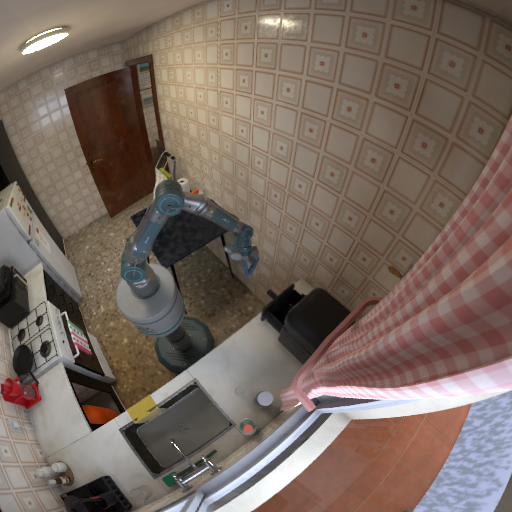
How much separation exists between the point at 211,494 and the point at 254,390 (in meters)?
0.617

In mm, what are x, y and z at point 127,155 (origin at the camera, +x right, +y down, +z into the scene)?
(-1785, -1396, 2612)

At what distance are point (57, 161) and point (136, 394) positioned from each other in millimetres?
2903

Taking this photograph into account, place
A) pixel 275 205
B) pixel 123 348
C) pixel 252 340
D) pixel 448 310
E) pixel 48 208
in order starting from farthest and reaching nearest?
1. pixel 48 208
2. pixel 123 348
3. pixel 275 205
4. pixel 252 340
5. pixel 448 310

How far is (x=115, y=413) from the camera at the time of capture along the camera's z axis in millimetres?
1293

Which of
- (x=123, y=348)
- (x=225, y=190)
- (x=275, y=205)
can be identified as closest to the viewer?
(x=275, y=205)

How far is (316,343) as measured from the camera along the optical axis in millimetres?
911

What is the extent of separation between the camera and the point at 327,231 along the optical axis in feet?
3.669

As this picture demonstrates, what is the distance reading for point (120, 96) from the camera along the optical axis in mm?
1994

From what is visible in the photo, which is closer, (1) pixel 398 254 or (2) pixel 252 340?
(1) pixel 398 254

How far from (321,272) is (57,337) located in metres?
1.817

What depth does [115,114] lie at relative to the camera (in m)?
2.102

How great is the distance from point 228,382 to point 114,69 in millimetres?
3441

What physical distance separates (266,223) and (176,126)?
124.0 centimetres

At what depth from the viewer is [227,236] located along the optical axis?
2.087 m

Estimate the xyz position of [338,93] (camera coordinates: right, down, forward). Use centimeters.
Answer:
(30.9, -60.8, 66.5)

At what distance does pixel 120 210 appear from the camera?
9.907 ft

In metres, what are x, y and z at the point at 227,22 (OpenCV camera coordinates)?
(-0.148, -1.215, 0.734)

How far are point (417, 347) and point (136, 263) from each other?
98.2 centimetres

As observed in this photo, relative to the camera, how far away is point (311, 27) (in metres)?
0.536

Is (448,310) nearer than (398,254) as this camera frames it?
Yes

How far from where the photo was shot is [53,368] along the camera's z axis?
3.086 feet
